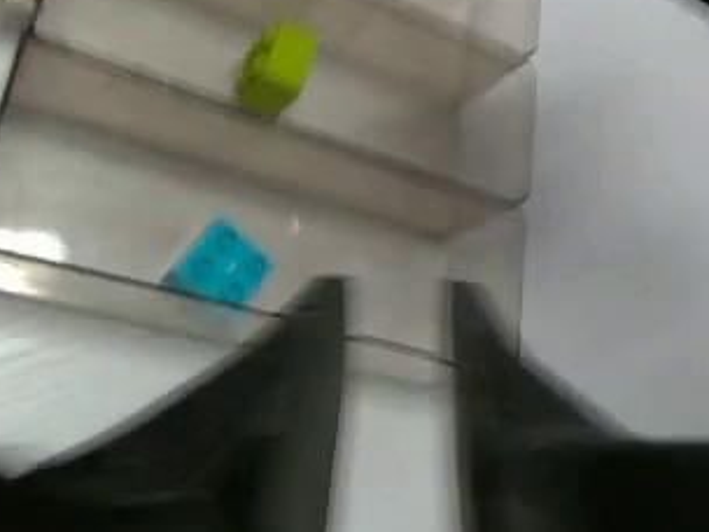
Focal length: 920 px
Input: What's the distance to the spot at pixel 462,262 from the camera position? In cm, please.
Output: 45.3 cm
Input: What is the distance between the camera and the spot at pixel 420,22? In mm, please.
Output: 423 mm
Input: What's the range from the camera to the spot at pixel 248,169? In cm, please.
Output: 42.8 cm
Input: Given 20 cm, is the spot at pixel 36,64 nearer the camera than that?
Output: No
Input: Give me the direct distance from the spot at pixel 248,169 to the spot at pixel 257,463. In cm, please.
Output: 35.8 cm
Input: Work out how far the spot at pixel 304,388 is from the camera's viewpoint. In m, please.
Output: 0.098 m
